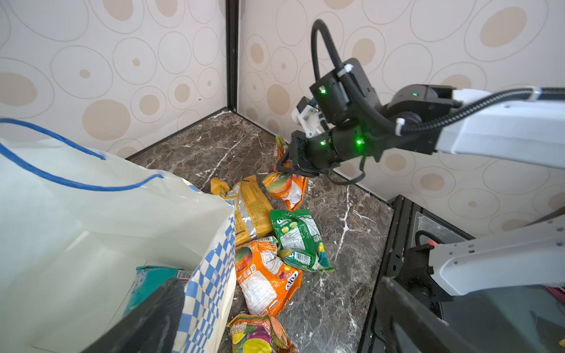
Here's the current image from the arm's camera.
Query: How far are the pincers' tips from the green snack packet at (x=301, y=245)?
Result: 38.3 cm
